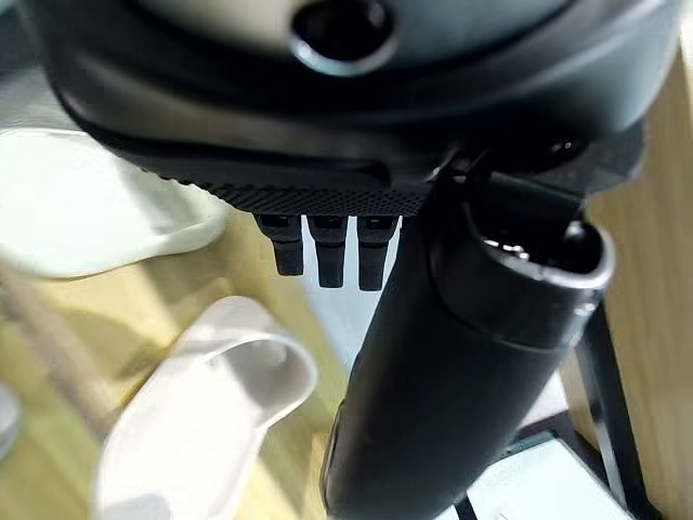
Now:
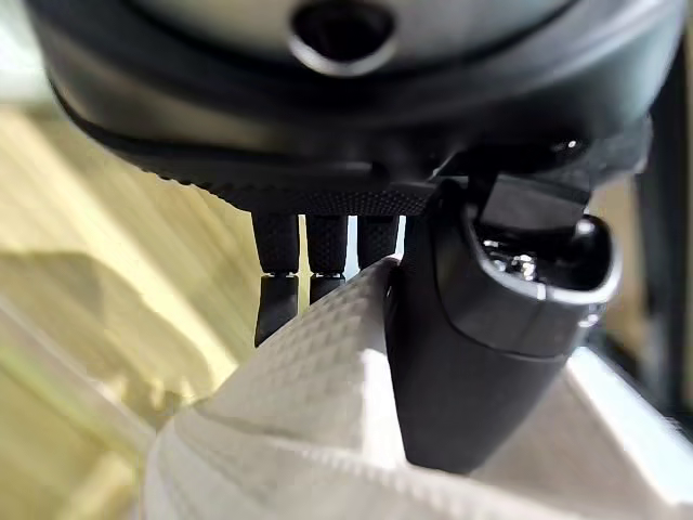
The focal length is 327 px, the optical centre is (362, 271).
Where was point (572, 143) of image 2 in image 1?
on the gripper
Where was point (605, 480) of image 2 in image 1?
out of view
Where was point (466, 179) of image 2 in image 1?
on the gripper
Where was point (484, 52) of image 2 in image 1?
on the gripper
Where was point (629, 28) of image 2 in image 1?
on the gripper
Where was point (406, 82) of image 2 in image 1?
on the gripper
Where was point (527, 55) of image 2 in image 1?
on the gripper
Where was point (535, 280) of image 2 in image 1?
on the gripper
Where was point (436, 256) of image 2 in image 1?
on the gripper
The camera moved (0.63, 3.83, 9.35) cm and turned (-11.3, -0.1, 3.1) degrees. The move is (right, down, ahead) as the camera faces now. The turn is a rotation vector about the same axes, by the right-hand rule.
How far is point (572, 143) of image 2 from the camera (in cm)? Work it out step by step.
Same point in image 1: it moves with the camera, so can't triangulate
Estimated depth ≈ 5.3 cm
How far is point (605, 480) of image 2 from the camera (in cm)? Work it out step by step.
Same point in image 1: out of view, so can't triangulate
Estimated depth ≈ 6.5 cm
